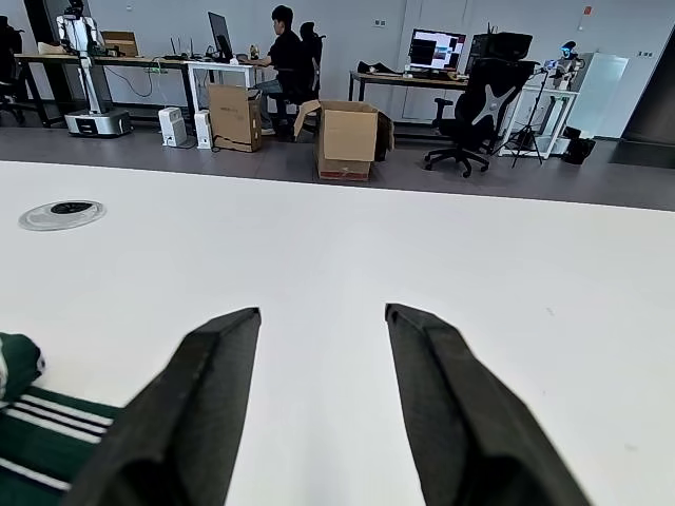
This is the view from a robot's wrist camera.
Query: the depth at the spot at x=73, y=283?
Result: 26.5 cm.
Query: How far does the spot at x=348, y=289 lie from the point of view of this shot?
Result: 28.5 cm.
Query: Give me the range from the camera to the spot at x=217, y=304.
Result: 25.8 cm.
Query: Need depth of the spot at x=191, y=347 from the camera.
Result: 7.0 cm.
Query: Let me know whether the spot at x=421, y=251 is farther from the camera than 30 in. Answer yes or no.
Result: No.
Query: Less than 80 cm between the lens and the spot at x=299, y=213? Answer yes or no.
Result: Yes.
